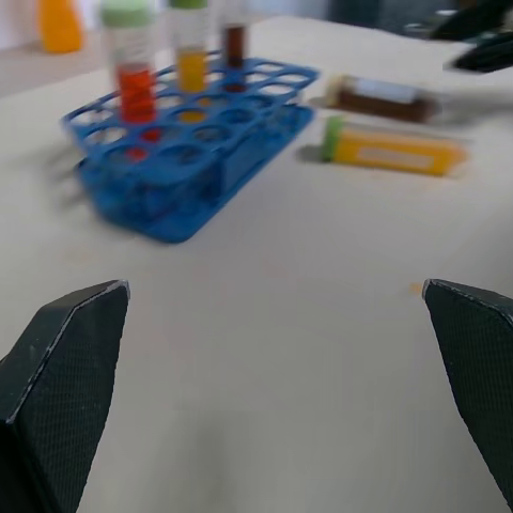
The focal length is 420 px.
<question>Would a gripper nudging the smaller yellow tube at pixel (357,144) straight to the image's vertical midline push it left or right?</question>
<answer>left</answer>
<question>If the robot kept only the left half of the image, would the brown tube at pixel (400,102) still be visible?</question>
<answer>no</answer>
